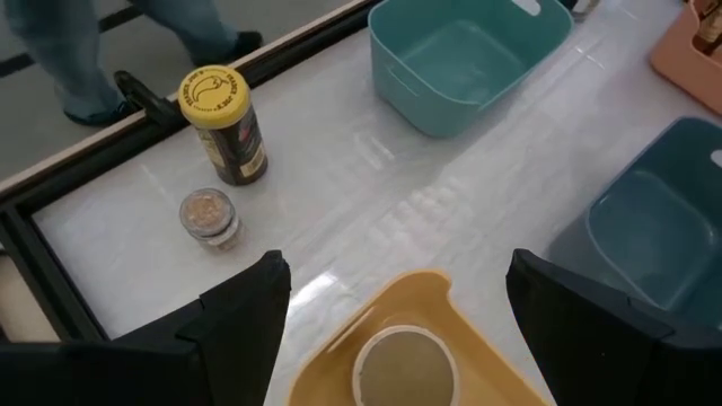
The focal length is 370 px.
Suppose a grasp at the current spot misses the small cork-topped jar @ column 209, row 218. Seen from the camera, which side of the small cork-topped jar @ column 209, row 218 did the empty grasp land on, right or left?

Right.

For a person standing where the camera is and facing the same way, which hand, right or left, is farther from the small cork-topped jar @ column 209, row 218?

Right.

